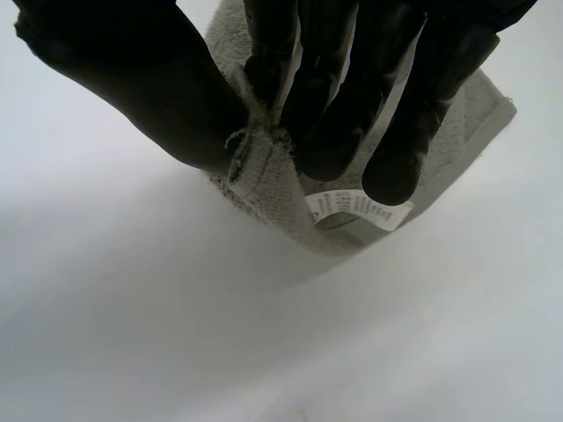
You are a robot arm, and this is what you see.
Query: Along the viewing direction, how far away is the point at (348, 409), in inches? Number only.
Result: 12.8
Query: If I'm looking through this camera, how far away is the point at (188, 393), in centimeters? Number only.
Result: 31.0
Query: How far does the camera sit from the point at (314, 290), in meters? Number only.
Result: 0.338
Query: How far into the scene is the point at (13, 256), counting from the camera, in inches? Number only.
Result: 12.2
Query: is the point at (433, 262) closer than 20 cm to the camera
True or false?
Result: False
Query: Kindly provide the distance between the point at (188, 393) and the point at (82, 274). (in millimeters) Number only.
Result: 145
